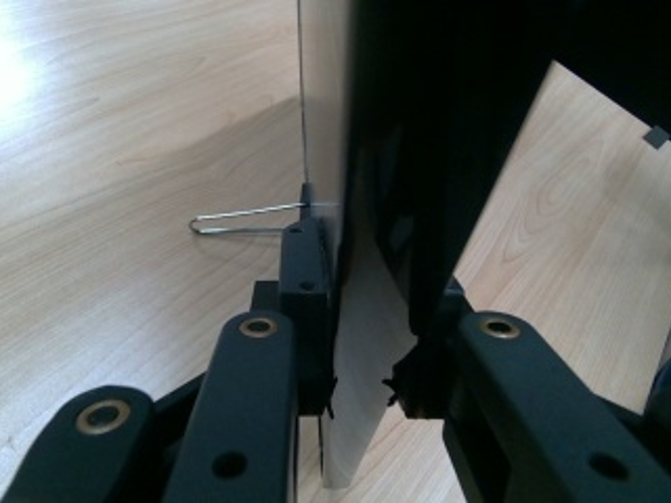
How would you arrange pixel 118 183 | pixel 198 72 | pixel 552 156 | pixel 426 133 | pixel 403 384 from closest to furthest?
1. pixel 426 133
2. pixel 403 384
3. pixel 118 183
4. pixel 198 72
5. pixel 552 156

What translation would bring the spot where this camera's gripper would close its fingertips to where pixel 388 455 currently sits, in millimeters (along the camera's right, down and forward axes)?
(26, 106, 130)

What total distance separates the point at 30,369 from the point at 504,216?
342mm

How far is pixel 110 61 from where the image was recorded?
13.05 inches

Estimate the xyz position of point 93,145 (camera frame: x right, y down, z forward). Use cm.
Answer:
(-15.8, -6.9, 28.6)

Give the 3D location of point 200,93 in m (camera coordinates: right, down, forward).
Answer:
(-0.105, -0.122, 0.344)

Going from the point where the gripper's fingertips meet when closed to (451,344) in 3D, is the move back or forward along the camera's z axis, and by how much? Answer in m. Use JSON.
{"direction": "back", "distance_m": 0.030}

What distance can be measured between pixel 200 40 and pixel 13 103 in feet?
0.522

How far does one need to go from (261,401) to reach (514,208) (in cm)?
37.2

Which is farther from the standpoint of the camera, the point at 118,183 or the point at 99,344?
the point at 118,183

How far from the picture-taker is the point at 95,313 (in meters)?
0.230

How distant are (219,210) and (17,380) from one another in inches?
5.68

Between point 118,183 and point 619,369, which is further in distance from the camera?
point 619,369

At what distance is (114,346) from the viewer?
8.81 inches

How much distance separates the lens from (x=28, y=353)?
20.9 centimetres

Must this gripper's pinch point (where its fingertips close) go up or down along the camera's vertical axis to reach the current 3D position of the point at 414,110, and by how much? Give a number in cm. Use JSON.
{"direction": "up", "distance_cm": 1.6}

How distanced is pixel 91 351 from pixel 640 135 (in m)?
0.590

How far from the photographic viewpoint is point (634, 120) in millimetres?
549

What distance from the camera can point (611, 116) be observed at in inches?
21.20

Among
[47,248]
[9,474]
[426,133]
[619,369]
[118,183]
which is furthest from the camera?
[619,369]

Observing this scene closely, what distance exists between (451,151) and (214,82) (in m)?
0.349

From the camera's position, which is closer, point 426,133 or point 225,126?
point 426,133

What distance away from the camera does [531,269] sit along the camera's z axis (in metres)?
0.357

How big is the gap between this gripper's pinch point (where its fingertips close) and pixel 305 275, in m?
0.024

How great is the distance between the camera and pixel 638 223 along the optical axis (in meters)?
0.437

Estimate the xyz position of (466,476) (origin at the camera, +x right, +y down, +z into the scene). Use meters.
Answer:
(0.021, 0.037, 0.075)

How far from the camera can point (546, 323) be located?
33.2 cm
